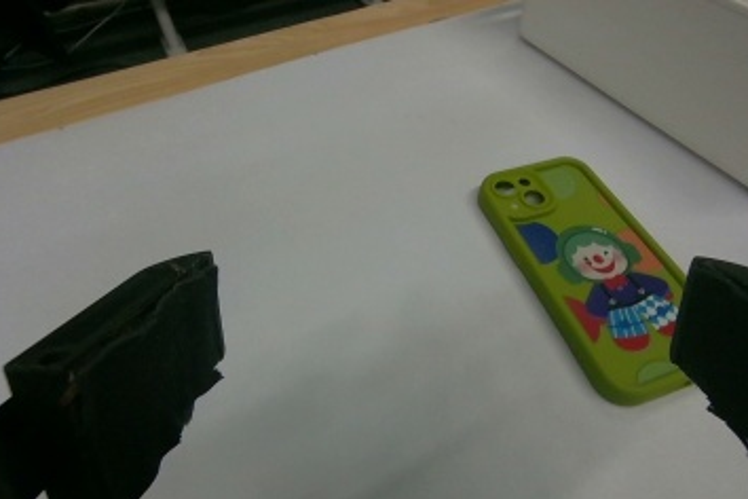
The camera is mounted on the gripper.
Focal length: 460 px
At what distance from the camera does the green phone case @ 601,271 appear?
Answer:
Approx. 0.243 m
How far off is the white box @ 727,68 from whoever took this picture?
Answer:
Approx. 0.270 m
